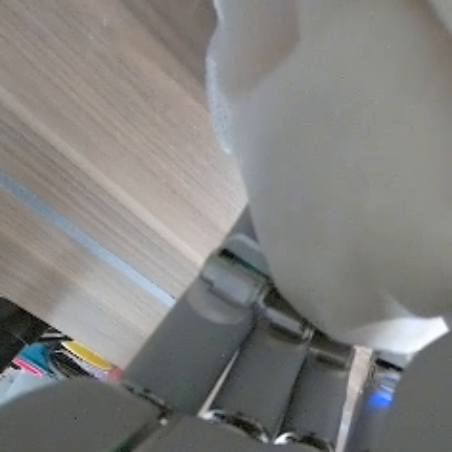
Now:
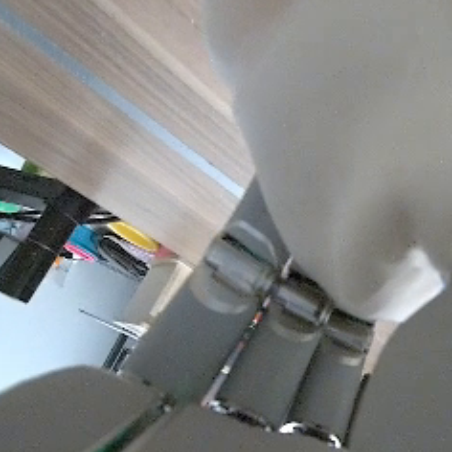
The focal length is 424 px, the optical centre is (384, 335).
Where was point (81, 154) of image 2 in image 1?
[38, 280]
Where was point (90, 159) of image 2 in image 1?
[47, 285]
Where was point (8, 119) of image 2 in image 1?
out of view
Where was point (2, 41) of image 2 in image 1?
out of view
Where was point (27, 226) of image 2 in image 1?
out of view
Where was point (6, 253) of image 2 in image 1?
out of view
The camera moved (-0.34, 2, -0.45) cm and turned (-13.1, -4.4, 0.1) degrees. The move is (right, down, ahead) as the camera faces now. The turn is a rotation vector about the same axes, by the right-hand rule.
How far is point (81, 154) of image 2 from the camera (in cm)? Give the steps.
In image 1: (38, 280)
Lens distortion: small, but non-square pixels can throw off triangulation
Estimated depth ~ 38.0 cm
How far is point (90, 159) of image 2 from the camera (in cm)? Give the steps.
In image 1: (47, 285)
Lens distortion: small, but non-square pixels can throw off triangulation
Estimated depth ~ 38.0 cm
